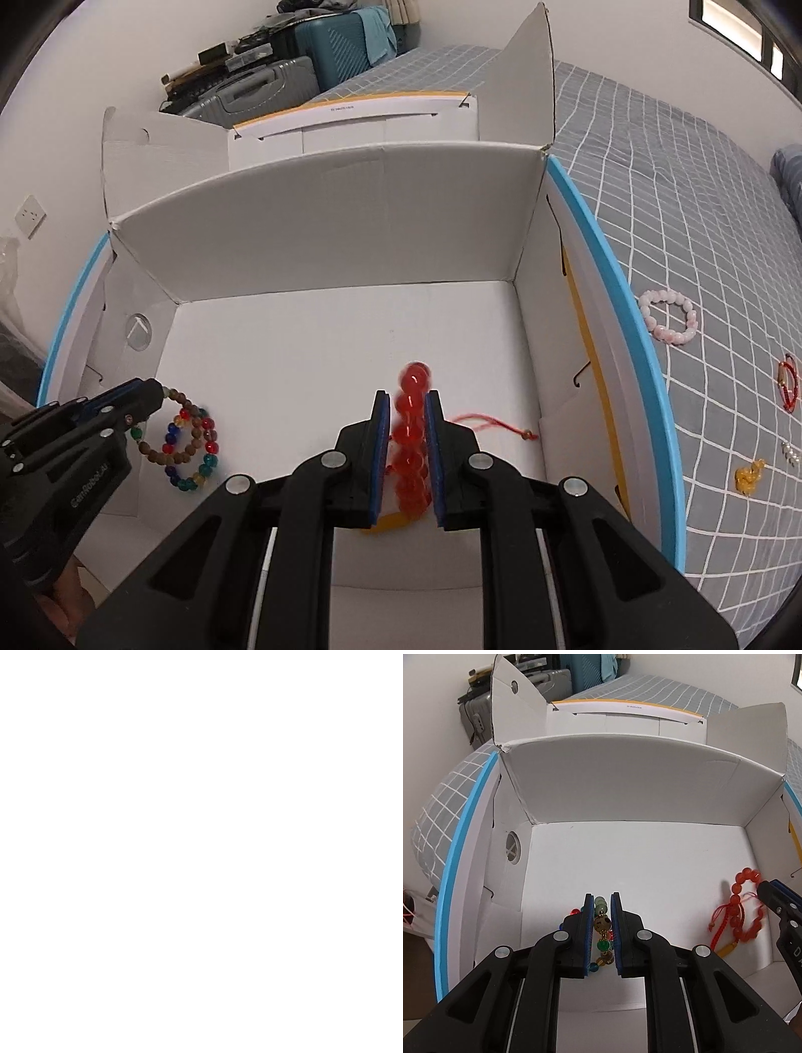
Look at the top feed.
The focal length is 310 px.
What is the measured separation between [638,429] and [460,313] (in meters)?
0.161

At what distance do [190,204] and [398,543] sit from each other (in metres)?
0.257

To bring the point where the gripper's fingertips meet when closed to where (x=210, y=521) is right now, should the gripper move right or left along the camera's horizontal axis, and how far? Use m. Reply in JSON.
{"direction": "left", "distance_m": 0.046}

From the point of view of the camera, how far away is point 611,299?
0.324 ft

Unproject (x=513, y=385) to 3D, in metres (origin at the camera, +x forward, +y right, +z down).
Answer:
(0.197, 0.070, 0.040)

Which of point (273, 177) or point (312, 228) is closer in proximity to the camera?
point (273, 177)

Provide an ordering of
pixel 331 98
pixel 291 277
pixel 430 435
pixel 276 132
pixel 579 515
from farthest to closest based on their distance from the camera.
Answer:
pixel 331 98, pixel 276 132, pixel 291 277, pixel 430 435, pixel 579 515

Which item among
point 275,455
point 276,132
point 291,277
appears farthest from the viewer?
point 276,132

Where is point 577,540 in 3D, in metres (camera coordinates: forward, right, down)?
(0.046, 0.035, 0.045)

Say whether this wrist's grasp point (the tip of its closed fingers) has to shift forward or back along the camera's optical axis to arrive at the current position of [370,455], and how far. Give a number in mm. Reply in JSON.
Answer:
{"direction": "back", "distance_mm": 50}

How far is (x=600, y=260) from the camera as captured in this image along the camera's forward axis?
0.106 m

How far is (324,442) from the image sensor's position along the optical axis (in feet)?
0.604

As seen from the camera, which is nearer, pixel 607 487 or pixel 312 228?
pixel 607 487

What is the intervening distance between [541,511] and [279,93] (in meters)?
0.920

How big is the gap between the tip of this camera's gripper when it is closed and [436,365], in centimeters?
8.2

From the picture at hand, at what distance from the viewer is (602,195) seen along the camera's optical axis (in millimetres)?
323

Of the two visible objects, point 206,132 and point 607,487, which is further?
point 206,132

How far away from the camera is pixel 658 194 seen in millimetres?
341

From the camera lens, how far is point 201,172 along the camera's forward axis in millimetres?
280

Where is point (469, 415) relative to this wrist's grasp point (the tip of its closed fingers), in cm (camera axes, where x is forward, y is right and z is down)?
(5.9, 3.7, 2.1)

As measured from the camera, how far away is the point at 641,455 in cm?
7.5

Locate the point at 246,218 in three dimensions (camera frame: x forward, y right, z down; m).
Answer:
(0.180, -0.110, -0.073)

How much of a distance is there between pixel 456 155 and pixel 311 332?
162 mm

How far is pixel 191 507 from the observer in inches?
6.20

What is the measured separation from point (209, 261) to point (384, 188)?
0.158 m

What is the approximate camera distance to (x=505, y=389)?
196 mm

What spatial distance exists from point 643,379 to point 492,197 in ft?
0.444
